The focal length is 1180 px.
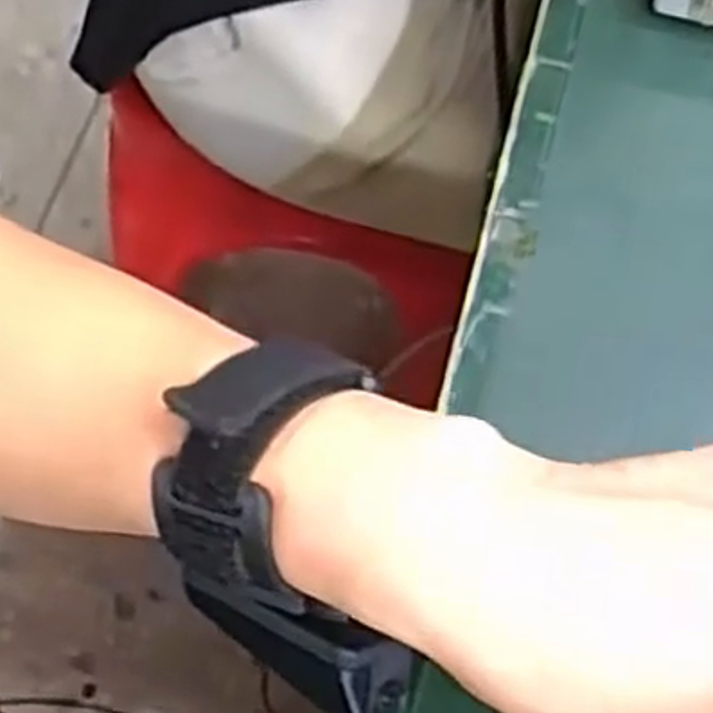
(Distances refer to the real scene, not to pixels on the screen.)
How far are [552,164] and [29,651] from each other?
0.783m

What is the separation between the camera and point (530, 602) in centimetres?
25.2

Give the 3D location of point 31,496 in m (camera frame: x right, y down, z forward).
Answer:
(-0.087, 0.038, 0.320)

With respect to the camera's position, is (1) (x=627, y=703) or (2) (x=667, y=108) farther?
(2) (x=667, y=108)

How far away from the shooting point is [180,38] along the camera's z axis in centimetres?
65.7

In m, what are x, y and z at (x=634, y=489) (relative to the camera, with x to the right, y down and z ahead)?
(0.064, 0.031, 0.268)

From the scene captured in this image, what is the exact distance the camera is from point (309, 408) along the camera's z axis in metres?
0.278

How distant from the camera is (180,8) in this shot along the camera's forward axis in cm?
63.9

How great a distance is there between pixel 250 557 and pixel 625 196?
0.718 feet

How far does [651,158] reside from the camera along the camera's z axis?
42.7 cm

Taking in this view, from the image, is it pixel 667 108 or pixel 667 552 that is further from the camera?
pixel 667 108

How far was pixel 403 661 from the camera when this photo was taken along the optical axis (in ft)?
0.993

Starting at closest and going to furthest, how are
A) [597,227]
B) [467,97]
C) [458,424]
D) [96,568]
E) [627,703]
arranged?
[627,703]
[458,424]
[597,227]
[467,97]
[96,568]

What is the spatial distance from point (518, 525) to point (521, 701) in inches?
1.50

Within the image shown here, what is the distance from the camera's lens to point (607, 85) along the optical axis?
0.437 m

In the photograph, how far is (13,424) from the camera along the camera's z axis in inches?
12.03

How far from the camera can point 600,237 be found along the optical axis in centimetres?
42.4

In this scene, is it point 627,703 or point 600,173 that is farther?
point 600,173

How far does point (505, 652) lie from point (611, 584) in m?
0.027

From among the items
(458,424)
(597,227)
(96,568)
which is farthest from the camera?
(96,568)

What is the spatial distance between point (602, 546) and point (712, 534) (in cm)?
2.5

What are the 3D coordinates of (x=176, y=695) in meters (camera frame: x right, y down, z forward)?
(-0.156, 0.296, 1.028)
